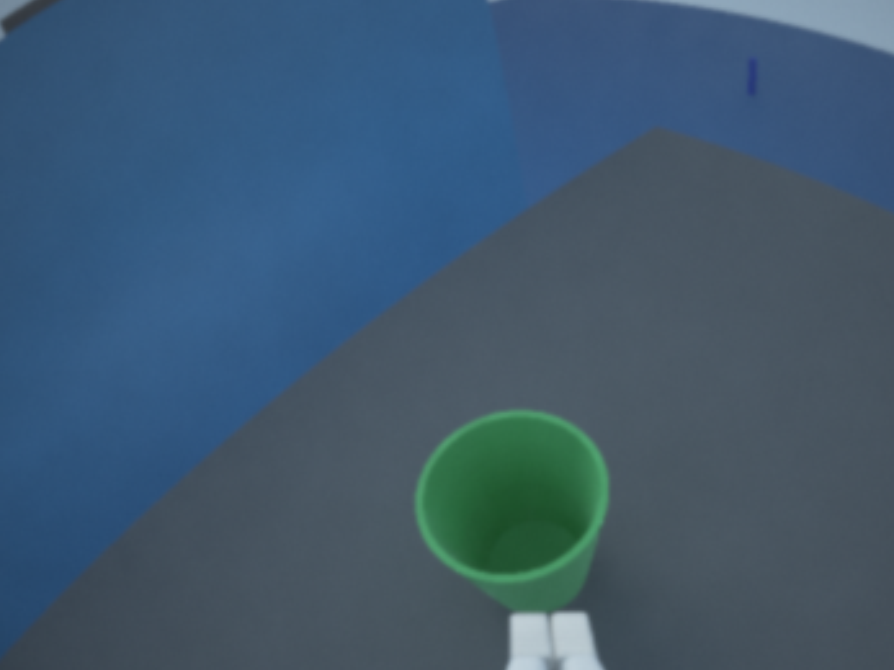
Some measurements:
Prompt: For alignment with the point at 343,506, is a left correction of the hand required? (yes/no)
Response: Yes.

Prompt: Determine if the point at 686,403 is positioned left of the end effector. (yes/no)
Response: No.

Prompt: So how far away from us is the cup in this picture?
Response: The camera is 298 millimetres from the cup.

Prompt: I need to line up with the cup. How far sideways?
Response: Should be 5 millimetres to the left.

